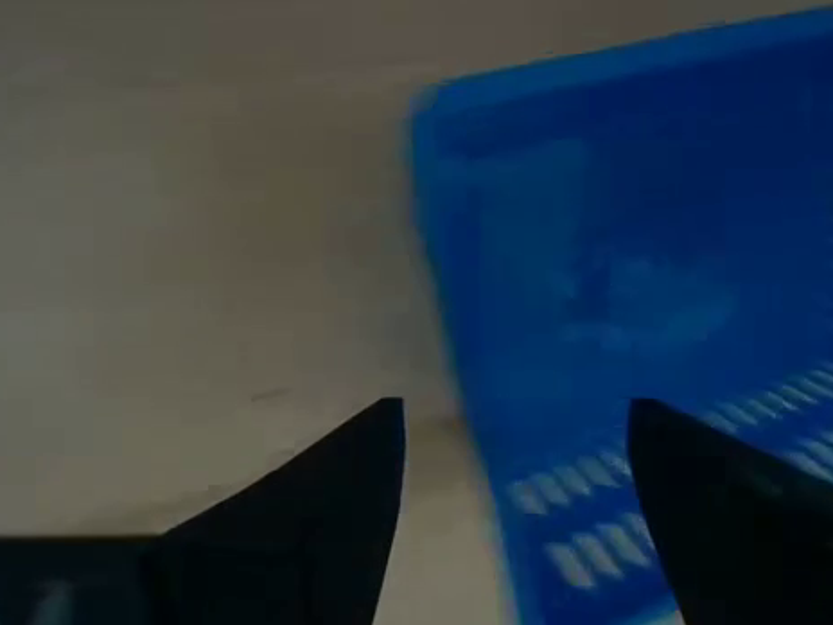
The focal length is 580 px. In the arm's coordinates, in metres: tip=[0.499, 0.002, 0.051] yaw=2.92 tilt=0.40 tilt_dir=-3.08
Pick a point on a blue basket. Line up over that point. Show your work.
Blue basket: pixel (727, 202)
Where the gripper would land: (439, 357)
Offset right in the image ≈ 0.084 m
Offset up in the image ≈ 0.040 m
Image right, in the arm's axes = (cos(yaw), sin(yaw)) = (cos(2.92), sin(2.92)) = (-0.976, 0.220)
Image up, in the arm's axes = (-sin(yaw), cos(yaw)) = (-0.220, -0.976)
Move = offset right · image right + offset up · image up = 0.084 · (-0.976, 0.220) + 0.040 · (-0.220, -0.976) = (-0.091, -0.021) m
Goal = tip + move = (0.499, 0.002) + (-0.091, -0.021) = (0.408, -0.019) m
Distance to move = √((-0.091)² + (-0.021)²) = 0.093 m
Lined up already (within 0.02 m)? 0.093 ≥ 0.02, so no
